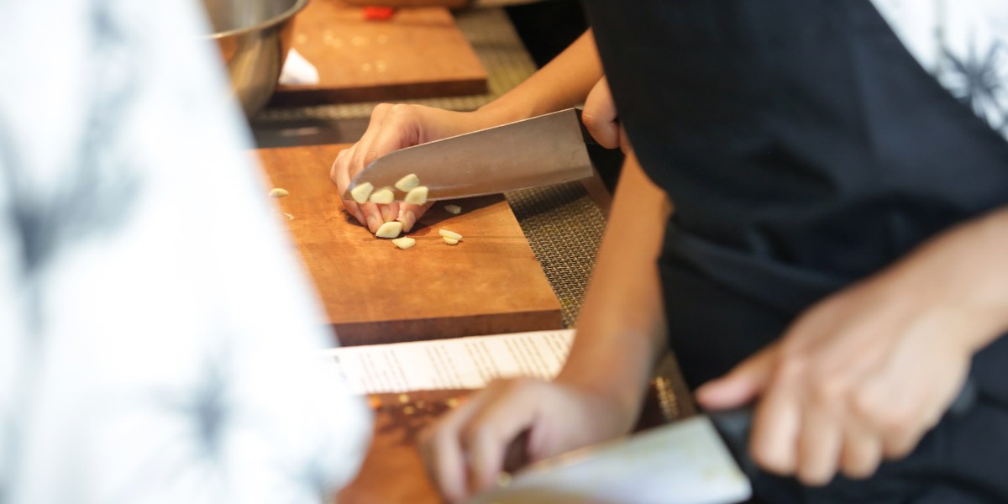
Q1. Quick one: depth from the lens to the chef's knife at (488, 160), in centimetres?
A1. That's 127 cm.

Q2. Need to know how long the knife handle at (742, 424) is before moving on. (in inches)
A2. I'd say 6 in.

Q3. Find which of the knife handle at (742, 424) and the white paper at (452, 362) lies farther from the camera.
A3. The white paper, I'd say.

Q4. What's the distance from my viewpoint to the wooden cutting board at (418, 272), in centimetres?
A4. It's 117 cm away.

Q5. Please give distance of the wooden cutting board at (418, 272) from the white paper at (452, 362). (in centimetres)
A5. Around 11 cm, point to point.

